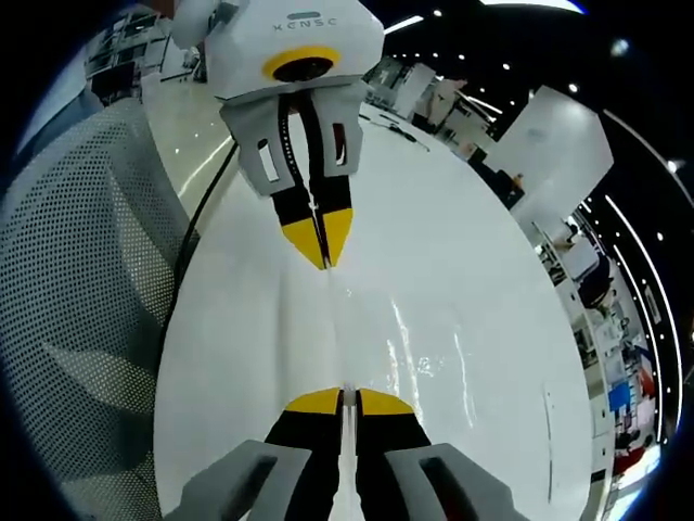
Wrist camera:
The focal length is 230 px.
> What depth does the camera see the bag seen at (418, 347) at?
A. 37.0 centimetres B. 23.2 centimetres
B
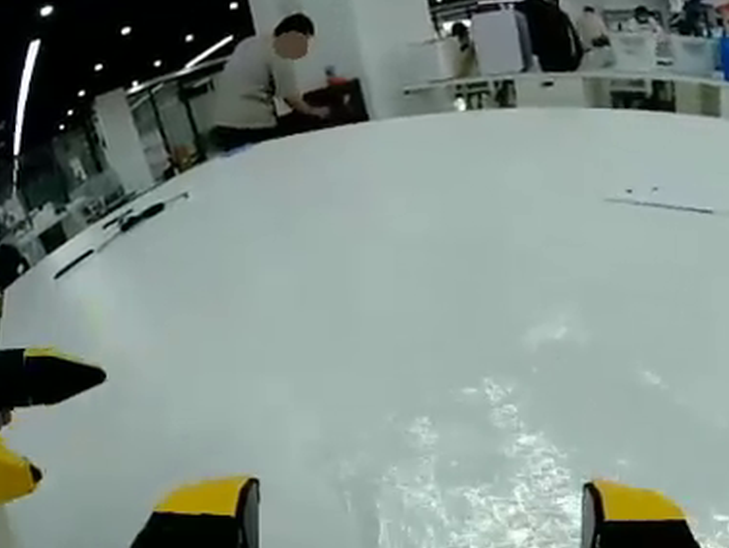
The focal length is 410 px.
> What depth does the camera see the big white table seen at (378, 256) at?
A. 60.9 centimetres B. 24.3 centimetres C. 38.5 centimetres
C
